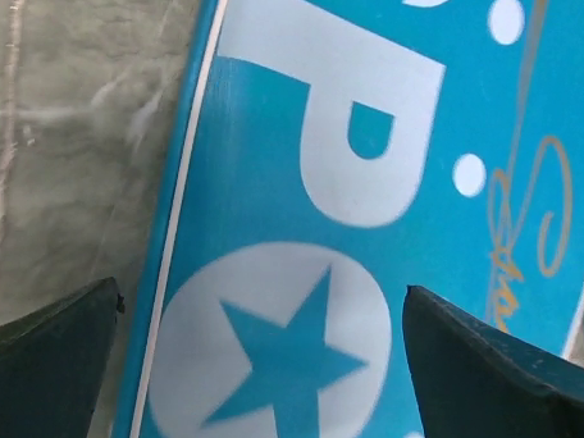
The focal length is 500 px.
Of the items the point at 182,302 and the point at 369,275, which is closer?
the point at 182,302

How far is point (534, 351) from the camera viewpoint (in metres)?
0.093

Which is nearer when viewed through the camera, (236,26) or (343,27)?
(236,26)

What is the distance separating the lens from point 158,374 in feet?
0.582

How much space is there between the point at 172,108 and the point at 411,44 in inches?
3.96

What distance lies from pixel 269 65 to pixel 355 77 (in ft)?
0.121

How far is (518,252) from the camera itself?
245 mm

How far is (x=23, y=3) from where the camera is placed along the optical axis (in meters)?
0.160

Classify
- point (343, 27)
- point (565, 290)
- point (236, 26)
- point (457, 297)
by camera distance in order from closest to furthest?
1. point (236, 26)
2. point (343, 27)
3. point (457, 297)
4. point (565, 290)

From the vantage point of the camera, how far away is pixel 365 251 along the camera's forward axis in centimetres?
20.7

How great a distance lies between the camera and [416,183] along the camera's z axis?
21.5cm

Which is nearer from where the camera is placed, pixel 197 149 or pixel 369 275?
pixel 197 149

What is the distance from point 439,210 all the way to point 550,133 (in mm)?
76

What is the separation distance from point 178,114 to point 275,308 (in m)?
0.081

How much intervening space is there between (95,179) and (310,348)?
0.334ft

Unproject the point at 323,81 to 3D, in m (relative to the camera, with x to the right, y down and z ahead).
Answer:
(0.012, -0.052, 0.191)

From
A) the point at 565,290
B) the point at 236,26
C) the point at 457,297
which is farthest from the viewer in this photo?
the point at 565,290

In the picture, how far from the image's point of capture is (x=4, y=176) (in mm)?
162

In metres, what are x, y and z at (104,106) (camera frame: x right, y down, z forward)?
(-0.066, -0.039, 0.174)

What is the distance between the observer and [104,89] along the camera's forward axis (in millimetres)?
173

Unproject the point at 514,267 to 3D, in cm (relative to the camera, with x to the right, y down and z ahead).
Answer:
(10.8, 2.3, 24.5)

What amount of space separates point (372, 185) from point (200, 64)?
0.267 ft

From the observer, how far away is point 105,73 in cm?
17.3
